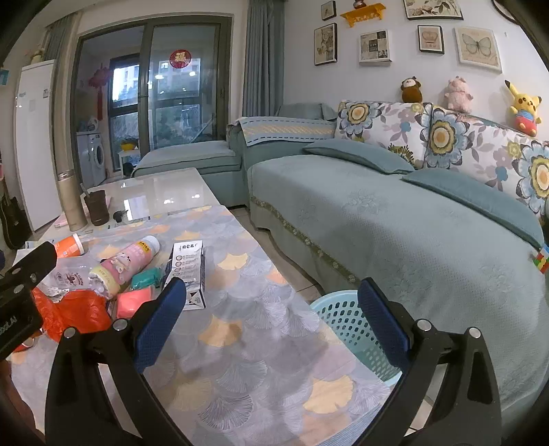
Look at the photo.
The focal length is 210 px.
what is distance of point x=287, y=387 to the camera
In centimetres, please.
17.0 centimetres

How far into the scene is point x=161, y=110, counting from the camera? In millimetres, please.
1987 millimetres

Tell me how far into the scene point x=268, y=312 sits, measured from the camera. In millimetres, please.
266 millimetres

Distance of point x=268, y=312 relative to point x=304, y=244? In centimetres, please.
57.8 centimetres

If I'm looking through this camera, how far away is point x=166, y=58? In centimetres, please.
163.9 centimetres

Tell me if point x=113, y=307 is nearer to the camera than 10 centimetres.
no

